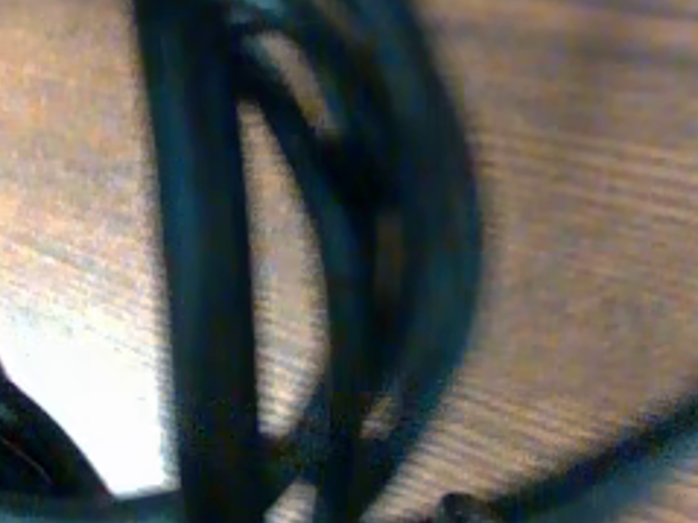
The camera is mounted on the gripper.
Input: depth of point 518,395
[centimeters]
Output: 17.5 centimeters.
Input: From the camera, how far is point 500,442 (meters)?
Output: 0.175 meters.
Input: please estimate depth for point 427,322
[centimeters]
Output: 11.2 centimeters.
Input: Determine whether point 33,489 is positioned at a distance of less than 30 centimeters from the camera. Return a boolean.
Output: True
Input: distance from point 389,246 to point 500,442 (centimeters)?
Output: 7.3 centimeters.
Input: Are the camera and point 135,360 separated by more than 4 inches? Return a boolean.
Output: True
